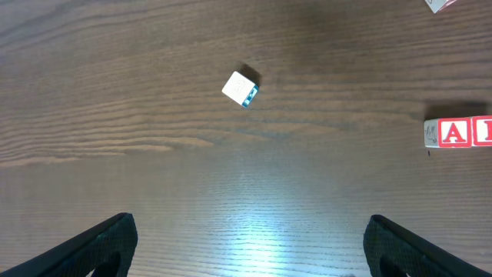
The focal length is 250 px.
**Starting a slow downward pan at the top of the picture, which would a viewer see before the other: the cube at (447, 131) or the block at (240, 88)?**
The block.

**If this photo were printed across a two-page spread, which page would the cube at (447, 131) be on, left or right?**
Right.

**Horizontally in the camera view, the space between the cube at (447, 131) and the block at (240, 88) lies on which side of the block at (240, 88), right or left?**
Right.

